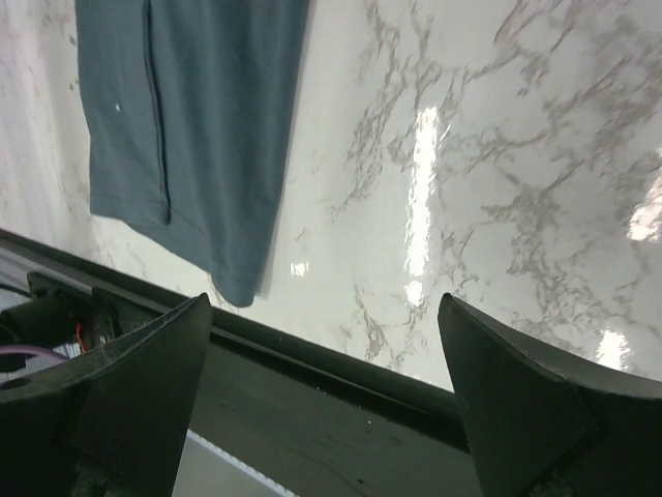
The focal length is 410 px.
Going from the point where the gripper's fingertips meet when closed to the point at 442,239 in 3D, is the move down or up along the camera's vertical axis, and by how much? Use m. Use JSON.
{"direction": "up", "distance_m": 0.026}

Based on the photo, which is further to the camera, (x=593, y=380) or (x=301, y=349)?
(x=301, y=349)

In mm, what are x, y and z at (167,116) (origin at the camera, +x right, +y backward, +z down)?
(-125, -311, -103)

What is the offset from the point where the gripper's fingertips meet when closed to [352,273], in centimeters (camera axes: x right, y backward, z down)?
(1.7, -10.9, -0.5)

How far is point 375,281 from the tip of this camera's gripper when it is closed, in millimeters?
105

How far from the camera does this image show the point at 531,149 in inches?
7.28

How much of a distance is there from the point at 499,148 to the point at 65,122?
1.344ft

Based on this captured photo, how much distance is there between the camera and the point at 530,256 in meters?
0.197

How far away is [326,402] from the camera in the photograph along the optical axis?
11.75 inches

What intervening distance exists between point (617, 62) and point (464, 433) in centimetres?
20.9

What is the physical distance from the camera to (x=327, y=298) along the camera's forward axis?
0.274 metres

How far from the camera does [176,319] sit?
118mm

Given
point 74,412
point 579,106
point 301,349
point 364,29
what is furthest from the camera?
point 301,349

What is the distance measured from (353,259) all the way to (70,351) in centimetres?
43.6

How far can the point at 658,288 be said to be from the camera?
0.172 m

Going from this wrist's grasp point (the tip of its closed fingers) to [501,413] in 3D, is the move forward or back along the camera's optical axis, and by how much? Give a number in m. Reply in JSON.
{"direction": "back", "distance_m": 0.051}

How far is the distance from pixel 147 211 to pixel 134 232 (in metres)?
0.053

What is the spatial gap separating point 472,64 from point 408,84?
0.033 m

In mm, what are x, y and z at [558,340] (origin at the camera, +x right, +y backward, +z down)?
(114, -200, 45)

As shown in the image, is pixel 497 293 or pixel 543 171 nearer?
pixel 543 171

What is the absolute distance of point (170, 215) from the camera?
341 mm

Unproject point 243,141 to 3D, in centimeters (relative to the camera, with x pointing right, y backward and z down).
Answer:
(-5.6, -26.3, -7.0)

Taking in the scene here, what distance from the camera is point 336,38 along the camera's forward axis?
22.2 cm

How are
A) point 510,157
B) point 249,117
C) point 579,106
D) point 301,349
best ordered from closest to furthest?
1. point 579,106
2. point 510,157
3. point 249,117
4. point 301,349

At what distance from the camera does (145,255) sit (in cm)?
38.3

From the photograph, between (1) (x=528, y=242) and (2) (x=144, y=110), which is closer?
(1) (x=528, y=242)

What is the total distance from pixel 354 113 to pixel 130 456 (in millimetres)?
195
